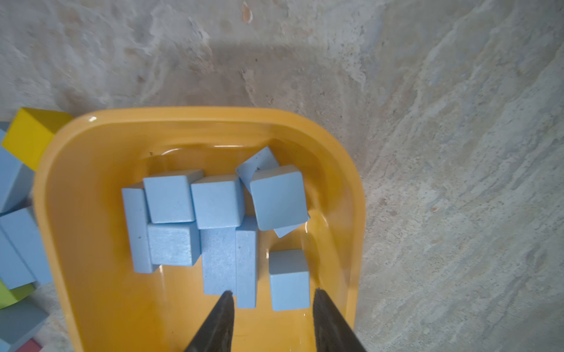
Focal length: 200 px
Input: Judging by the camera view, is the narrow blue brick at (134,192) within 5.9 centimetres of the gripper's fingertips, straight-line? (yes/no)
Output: no
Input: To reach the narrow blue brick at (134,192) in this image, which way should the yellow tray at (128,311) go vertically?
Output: up
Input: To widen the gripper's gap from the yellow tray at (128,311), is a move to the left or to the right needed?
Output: right
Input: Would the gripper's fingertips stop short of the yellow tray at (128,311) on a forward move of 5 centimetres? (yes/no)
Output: no
